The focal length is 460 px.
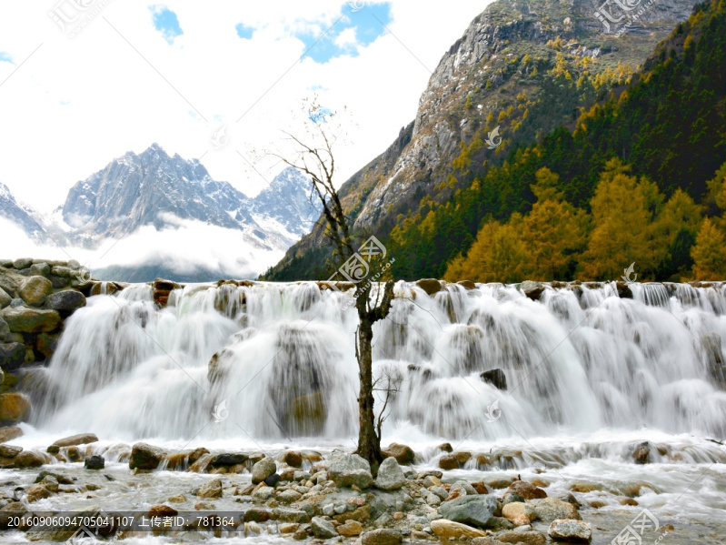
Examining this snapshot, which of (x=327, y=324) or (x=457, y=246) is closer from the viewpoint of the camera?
(x=327, y=324)

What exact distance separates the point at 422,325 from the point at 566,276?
1260 inches

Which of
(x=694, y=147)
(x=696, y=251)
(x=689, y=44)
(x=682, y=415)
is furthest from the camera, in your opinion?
(x=689, y=44)

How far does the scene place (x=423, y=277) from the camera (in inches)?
2413

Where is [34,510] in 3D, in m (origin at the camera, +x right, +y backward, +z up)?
(-5.46, -7.57, -3.95)

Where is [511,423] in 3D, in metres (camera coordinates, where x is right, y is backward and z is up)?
(4.80, -14.99, -4.90)

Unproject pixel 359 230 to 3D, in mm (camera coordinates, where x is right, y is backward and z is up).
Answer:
(-90, -10804, 982)

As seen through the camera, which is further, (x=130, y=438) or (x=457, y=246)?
(x=457, y=246)

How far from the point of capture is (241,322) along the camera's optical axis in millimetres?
19676

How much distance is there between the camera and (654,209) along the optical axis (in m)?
49.1

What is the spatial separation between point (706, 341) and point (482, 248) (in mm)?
29124

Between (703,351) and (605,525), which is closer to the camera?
(605,525)

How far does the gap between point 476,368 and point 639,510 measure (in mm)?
9051

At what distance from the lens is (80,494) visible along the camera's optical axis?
877cm

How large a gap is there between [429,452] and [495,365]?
6.48 meters

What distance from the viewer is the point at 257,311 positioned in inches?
792

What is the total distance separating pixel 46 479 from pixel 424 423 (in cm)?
1012

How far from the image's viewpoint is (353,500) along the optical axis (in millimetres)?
7631

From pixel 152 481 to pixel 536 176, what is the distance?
63679 millimetres

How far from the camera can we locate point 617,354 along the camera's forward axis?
63.7 feet

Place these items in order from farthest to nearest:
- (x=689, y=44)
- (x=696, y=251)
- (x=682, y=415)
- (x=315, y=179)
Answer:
(x=689, y=44) → (x=696, y=251) → (x=682, y=415) → (x=315, y=179)

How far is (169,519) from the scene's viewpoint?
288 inches

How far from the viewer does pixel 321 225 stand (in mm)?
7395
